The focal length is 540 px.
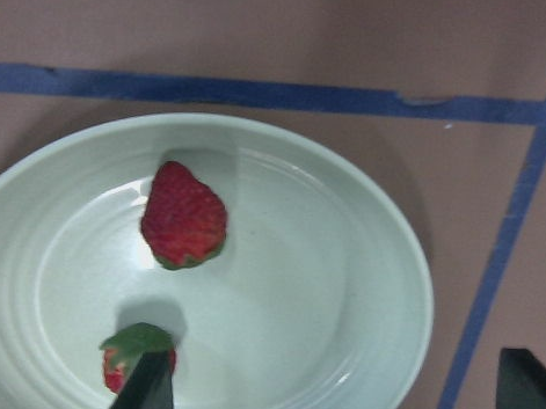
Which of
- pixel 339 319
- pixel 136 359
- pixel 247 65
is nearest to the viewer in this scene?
pixel 247 65

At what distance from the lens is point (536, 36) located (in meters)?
0.197

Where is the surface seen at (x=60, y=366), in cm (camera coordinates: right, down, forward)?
(-9.5, 7.3, 24.4)

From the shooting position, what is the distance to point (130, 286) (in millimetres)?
229

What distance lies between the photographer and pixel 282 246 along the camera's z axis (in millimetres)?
224

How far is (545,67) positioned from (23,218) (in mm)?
201

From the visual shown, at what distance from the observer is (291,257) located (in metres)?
0.227

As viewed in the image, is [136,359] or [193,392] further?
[193,392]

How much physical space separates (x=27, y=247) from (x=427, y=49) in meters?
0.167

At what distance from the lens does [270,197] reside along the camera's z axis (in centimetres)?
21.1

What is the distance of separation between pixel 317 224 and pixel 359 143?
0.119 feet

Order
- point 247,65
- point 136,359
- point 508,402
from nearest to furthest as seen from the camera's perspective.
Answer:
1. point 508,402
2. point 247,65
3. point 136,359

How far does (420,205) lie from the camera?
0.227 m

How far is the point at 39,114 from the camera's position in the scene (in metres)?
0.200

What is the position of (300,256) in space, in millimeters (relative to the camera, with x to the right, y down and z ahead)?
(12, 22, 226)

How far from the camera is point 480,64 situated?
0.658 ft

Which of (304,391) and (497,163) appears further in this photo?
(304,391)

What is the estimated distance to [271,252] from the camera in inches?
8.86

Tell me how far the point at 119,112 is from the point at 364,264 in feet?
0.370

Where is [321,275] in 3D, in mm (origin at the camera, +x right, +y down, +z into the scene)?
(21, 30, 231)

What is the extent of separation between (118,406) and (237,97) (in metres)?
0.122

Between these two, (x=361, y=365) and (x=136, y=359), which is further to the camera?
(x=361, y=365)

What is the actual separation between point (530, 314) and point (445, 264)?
57mm
